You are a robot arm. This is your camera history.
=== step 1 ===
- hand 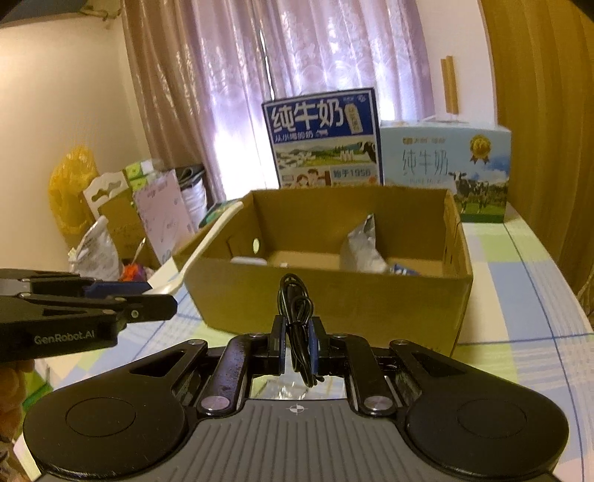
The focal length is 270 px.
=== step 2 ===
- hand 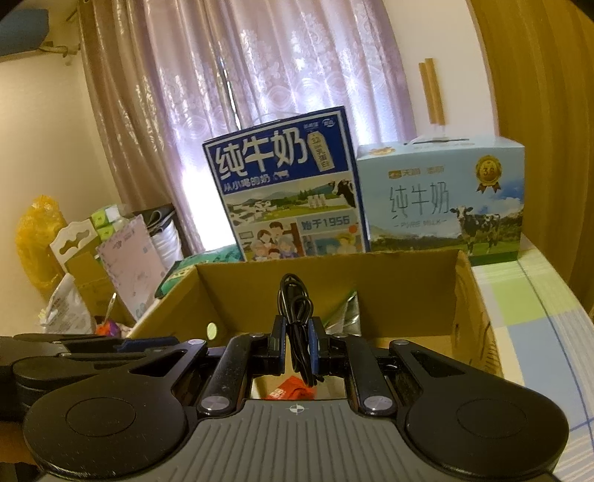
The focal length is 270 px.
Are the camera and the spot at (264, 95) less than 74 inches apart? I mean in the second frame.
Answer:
yes
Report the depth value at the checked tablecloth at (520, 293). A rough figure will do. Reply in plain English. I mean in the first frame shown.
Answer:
12 inches from the camera.
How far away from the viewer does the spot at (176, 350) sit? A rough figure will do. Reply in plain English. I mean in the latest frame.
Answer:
Roughly 3 inches from the viewpoint.
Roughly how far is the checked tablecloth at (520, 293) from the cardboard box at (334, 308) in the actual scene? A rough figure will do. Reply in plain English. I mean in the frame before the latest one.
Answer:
About 12 inches.
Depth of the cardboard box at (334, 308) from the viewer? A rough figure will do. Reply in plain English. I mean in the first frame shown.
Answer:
Depth: 10 inches.
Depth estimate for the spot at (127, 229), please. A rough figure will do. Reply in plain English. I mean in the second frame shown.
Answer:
Roughly 43 inches from the viewpoint.
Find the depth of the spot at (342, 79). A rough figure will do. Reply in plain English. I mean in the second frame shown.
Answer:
Maybe 42 inches.
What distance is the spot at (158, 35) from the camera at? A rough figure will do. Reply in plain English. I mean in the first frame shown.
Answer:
The camera is 47 inches from the spot at (158, 35).
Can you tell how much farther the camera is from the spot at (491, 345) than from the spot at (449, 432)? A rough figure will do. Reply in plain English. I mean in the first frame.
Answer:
The spot at (491, 345) is farther by 9 inches.
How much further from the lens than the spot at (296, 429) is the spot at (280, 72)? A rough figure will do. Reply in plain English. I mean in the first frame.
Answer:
Approximately 47 inches.
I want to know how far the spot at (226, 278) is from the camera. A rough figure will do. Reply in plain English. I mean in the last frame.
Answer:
The spot at (226, 278) sits about 14 inches away.
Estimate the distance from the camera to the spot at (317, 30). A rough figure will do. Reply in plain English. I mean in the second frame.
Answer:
It's about 38 inches away.
